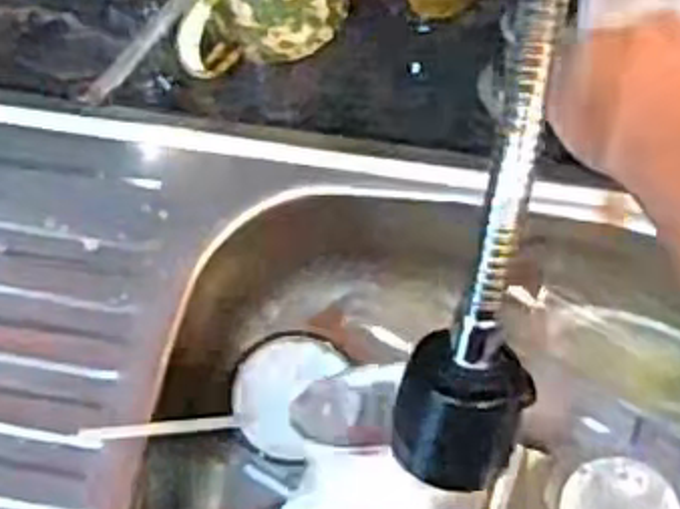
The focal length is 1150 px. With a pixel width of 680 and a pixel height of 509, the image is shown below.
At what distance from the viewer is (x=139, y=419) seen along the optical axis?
0.677m

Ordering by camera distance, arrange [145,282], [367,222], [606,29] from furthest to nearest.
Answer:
[367,222]
[145,282]
[606,29]

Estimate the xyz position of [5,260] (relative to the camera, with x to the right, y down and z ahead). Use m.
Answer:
(-0.207, 0.004, 0.709)

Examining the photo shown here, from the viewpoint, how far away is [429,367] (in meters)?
0.431

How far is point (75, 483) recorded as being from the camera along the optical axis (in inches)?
25.57

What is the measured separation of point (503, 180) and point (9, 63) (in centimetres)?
47.5

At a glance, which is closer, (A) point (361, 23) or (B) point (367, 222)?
(A) point (361, 23)

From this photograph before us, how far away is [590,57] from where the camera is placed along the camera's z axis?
0.527 m

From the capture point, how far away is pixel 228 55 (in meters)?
0.716

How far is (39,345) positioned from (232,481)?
152 mm

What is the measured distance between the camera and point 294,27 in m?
0.698

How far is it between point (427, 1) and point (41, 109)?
0.268 m

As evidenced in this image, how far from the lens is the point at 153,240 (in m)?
0.698

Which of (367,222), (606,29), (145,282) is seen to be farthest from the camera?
(367,222)

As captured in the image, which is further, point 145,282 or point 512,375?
point 145,282

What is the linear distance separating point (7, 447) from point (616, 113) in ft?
1.245

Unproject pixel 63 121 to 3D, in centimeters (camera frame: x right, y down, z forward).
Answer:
(-18.6, -8.9, 77.0)

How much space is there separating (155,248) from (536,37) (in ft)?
1.179

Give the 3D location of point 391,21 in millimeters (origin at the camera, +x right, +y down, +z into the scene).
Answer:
(32, -146, 718)

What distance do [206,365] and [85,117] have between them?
7.20 inches

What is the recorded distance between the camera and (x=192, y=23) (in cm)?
65.4

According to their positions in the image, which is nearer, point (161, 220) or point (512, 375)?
point (512, 375)

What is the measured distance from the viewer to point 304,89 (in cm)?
73.1
